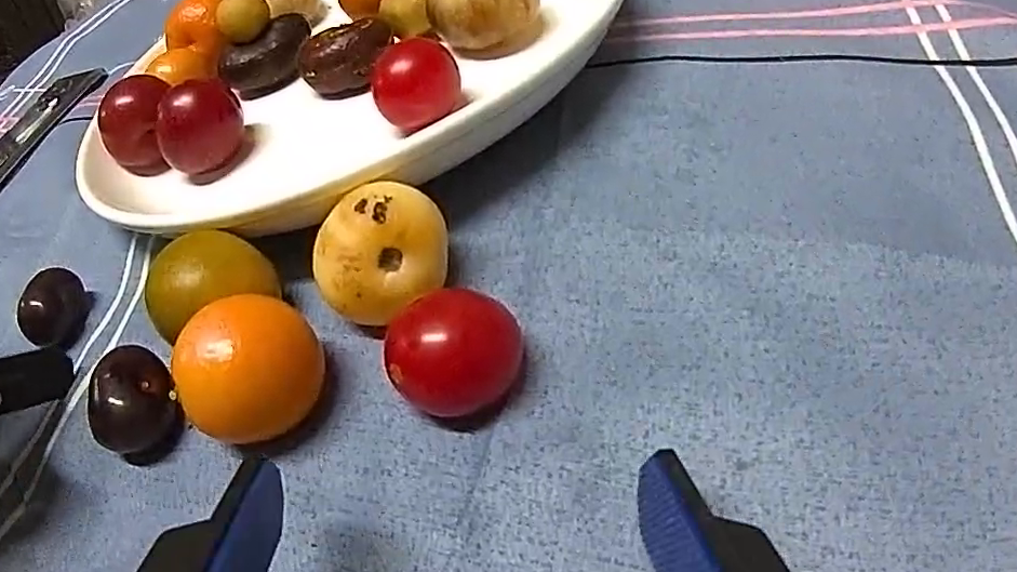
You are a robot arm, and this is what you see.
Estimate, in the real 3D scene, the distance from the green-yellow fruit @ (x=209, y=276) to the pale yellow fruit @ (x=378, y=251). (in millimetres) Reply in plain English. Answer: The distance separating the green-yellow fruit @ (x=209, y=276) and the pale yellow fruit @ (x=378, y=251) is roughly 51 millimetres.
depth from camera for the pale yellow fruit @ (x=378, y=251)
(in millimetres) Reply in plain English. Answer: Relative to the camera, the pale yellow fruit @ (x=378, y=251) sits at a depth of 166 millimetres.
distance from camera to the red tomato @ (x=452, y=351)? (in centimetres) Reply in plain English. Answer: The camera sees the red tomato @ (x=452, y=351) at a depth of 14.3 centimetres.
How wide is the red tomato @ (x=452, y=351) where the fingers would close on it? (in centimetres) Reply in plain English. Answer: The real-world width of the red tomato @ (x=452, y=351) is close to 3.0 centimetres.
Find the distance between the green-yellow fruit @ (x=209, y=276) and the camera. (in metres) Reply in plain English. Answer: Looking through the camera, the green-yellow fruit @ (x=209, y=276) is about 0.176 metres away.
